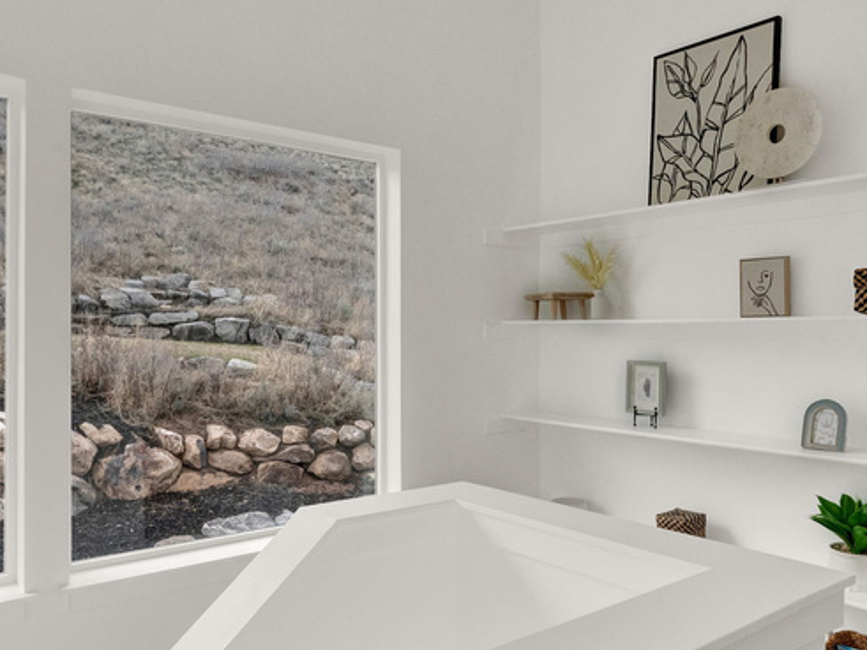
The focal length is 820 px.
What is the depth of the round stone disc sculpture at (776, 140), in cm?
266.2
